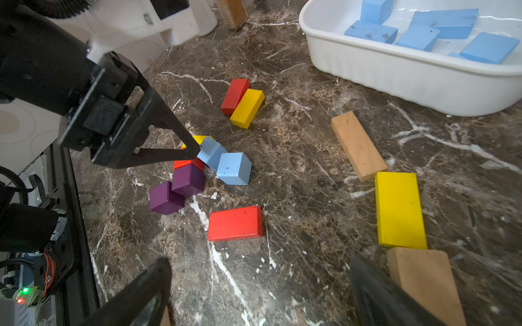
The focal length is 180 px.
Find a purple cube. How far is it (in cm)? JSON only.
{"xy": [167, 203], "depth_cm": 23.0}
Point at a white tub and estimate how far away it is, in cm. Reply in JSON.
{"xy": [463, 87], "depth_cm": 15.2}
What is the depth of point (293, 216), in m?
0.196
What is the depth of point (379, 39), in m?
0.240
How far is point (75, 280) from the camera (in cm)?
26.0
